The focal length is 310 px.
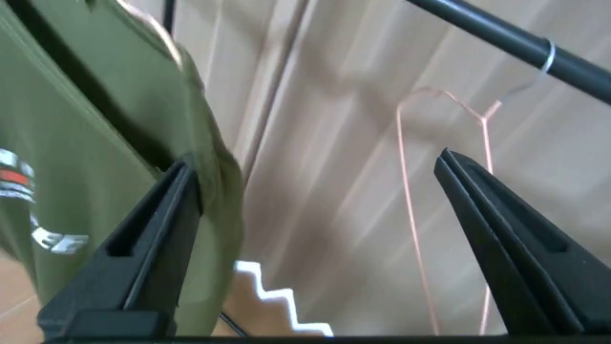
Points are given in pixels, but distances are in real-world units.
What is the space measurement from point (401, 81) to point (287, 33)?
0.253 m

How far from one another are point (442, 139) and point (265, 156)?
455mm

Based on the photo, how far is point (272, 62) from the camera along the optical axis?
27.18 inches

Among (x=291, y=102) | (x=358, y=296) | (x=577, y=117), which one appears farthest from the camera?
(x=358, y=296)

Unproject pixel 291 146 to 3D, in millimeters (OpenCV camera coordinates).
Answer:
(-34, -70, 809)

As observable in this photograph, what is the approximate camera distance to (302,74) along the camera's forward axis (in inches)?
26.81

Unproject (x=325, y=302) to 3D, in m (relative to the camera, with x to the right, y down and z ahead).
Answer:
(0.073, 0.462, 1.110)

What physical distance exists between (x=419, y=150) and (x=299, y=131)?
286 millimetres

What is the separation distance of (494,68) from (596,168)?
0.835ft

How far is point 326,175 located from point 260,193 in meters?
0.251

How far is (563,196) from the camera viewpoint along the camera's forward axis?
581 millimetres

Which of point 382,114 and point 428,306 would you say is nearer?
point 382,114

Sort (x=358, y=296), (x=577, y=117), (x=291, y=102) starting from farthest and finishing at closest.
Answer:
(x=358, y=296)
(x=291, y=102)
(x=577, y=117)

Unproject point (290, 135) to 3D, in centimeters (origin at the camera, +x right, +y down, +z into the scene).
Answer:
(-3.5, -9.7, 78.8)

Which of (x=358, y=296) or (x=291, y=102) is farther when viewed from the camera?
(x=358, y=296)

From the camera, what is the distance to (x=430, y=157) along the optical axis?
2.174ft

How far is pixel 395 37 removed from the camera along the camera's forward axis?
56.8 cm

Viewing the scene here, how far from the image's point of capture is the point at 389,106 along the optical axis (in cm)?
63.9

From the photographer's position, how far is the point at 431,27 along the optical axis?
530 millimetres

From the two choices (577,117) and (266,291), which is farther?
(266,291)

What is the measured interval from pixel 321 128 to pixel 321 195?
0.205 m

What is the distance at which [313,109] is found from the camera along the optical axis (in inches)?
28.33

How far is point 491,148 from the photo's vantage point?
1.946ft
